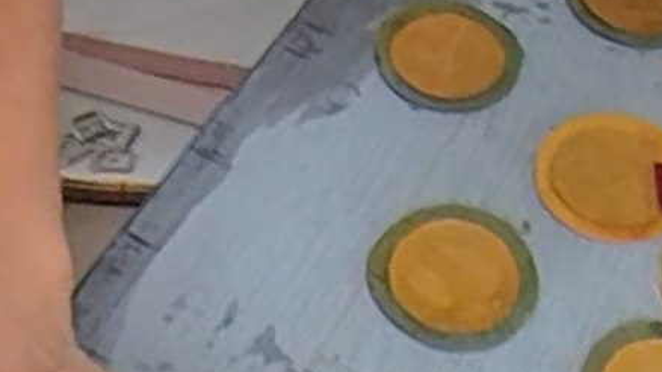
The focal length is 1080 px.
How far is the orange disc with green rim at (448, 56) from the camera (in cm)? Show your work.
Edge pixels: (375, 56), (522, 56)
True size: about 6.1 cm
Size in the image = 522 - 375 = 147 px
Distance = focal length * true size / size in the image = 1080 * 6.1 / 147 = 44.8 cm
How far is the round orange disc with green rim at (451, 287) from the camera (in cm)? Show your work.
Edge pixels: (365, 275), (537, 275)
True size: about 6.1 cm
Size in the image = 537 - 365 = 172 px
Distance = focal length * true size / size in the image = 1080 * 6.1 / 172 = 38.3 cm
